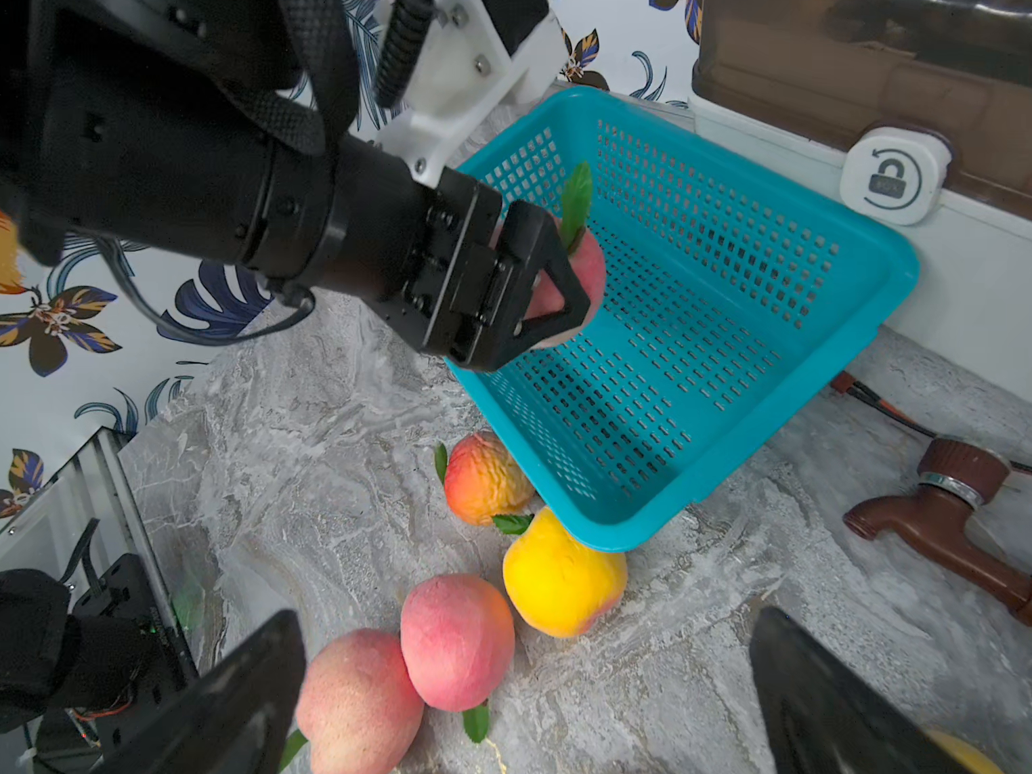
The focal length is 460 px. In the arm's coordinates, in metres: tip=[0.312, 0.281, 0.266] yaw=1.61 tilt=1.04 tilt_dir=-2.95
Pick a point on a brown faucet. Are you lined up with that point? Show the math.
Brown faucet: at (960, 471)
Spot straight below the gripper: (631, 670)
Offset right in the image ≈ 0.208 m
Offset up in the image ≈ 0.094 m
Image right, in the arm's axes = (cos(yaw), sin(yaw)) = (cos(1.61), sin(1.61)) = (-0.039, 0.999)
Image up, in the arm's axes = (-sin(yaw), cos(yaw)) = (-0.999, -0.039)
Move = offset right × image right + offset up × image up = 0.208 × (-0.039, 0.999) + 0.094 × (-0.999, -0.039) = (-0.102, 0.204) m
Goal = tip + move = (0.312, 0.281) + (-0.102, 0.204) = (0.210, 0.485) m
Length of the move = √((-0.102)² + 0.204²) = 0.228 m
Lined up (within 0.02 m)? 0.228 ≥ 0.02, so no
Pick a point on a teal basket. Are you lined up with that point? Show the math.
Teal basket: at (757, 282)
Spot straight below the gripper: (631, 670)
Offset right in the image ≈ 0.134 m
Offset up in the image ≈ 0.256 m
Image right, in the arm's axes = (cos(yaw), sin(yaw)) = (cos(1.61), sin(1.61)) = (-0.039, 0.999)
Image up, in the arm's axes = (-sin(yaw), cos(yaw)) = (-0.999, -0.039)
Move = offset right × image right + offset up × image up = 0.134 × (-0.039, 0.999) + 0.256 × (-0.999, -0.039) = (-0.261, 0.124) m
Goal = tip + move = (0.312, 0.281) + (-0.261, 0.124) = (0.051, 0.405) m
Length of the move = √((-0.261)² + 0.124²) = 0.289 m
Lined up (within 0.02 m)? 0.289 ≥ 0.02, so no
